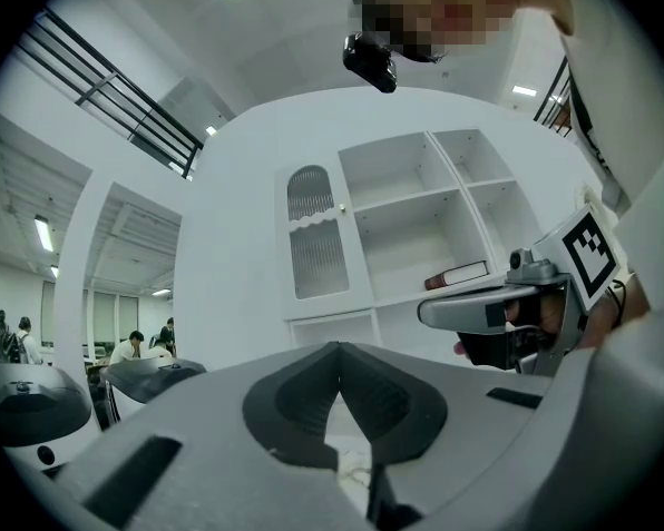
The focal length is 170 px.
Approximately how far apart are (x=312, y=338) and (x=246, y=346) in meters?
0.482

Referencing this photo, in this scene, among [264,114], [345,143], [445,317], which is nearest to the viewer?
[445,317]

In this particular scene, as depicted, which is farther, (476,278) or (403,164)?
(403,164)

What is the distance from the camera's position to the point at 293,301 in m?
0.546

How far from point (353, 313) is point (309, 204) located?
16.55 inches

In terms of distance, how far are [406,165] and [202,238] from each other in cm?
154.4

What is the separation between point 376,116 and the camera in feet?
3.018

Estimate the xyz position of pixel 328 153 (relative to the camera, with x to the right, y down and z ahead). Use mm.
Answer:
(-19, -480, 636)

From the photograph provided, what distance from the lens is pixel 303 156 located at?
1.007m

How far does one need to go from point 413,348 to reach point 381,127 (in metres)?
1.283

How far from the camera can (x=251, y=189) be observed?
1.091m

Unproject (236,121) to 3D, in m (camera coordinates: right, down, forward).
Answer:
(-1.206, -1.785, 1.548)

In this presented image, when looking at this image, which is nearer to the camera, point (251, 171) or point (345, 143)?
point (345, 143)

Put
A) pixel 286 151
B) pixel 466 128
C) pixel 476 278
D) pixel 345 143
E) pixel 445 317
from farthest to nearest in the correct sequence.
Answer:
pixel 286 151, pixel 345 143, pixel 466 128, pixel 476 278, pixel 445 317

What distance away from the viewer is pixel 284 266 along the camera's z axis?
1.909 ft

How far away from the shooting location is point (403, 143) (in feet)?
1.996

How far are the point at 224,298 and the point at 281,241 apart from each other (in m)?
0.697

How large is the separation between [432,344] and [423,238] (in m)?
0.462

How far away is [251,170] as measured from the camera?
1.149m

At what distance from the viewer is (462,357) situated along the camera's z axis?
1.778 ft

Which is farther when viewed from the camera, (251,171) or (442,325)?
(251,171)

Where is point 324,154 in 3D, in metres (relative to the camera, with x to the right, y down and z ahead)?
(-0.033, -0.477, 0.639)

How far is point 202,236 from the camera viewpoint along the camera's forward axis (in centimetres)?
119.3
